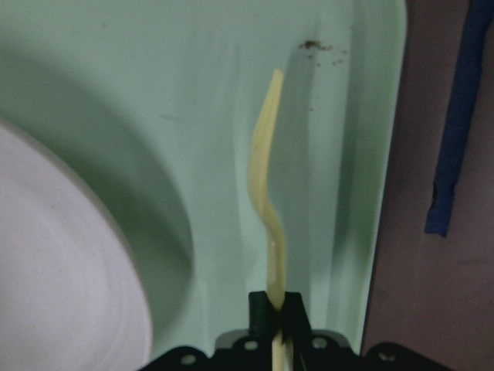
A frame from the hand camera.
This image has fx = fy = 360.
- distance gripper fingertips→the plate at pixel (74,313)?
- ~10.0 centimetres
